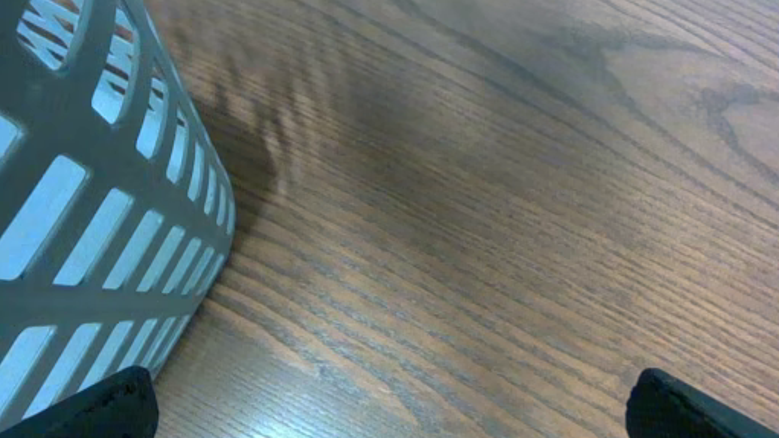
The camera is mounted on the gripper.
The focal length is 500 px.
the grey basket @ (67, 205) from gripper fingertips (cm): 7
